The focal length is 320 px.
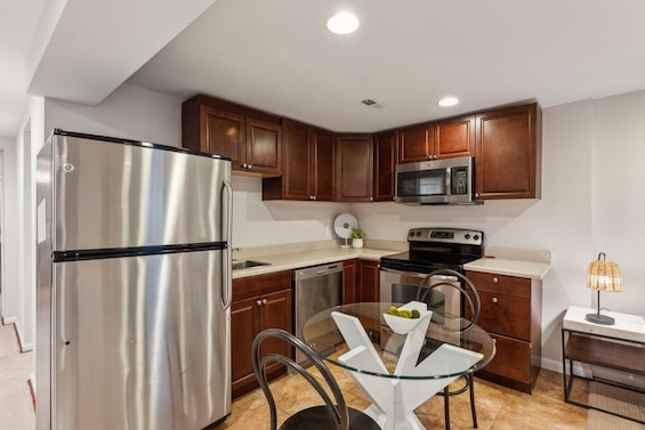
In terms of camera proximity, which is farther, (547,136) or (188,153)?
(547,136)

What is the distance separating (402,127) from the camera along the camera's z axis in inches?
136

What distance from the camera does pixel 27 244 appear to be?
3.07m

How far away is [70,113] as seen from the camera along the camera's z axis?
222 cm

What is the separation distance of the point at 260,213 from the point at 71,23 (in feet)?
7.23

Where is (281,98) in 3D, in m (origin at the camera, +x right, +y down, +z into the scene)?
(-0.33, -0.95, 2.66)

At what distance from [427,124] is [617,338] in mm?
2294

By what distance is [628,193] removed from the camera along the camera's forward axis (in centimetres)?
248

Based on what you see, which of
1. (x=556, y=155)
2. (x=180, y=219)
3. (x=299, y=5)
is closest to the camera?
(x=299, y=5)

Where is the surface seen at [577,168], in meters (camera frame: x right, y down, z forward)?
(2.16, -0.39, 2.66)

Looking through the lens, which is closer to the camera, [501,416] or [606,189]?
[501,416]

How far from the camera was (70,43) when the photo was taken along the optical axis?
1.50 meters

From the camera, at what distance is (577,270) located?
8.72 ft

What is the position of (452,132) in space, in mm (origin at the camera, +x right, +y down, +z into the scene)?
(1256, -788, 3060)

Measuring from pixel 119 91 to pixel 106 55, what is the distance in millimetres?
920

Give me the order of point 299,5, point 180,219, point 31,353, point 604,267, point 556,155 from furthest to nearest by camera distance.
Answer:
point 31,353 > point 556,155 > point 604,267 > point 180,219 > point 299,5

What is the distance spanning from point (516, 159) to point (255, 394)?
2.87m

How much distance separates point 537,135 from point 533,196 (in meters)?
0.52

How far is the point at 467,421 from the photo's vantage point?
2090 millimetres

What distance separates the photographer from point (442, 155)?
3125 mm

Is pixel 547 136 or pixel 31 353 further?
pixel 31 353

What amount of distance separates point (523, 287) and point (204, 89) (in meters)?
2.84

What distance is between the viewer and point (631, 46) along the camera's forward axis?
5.88 ft
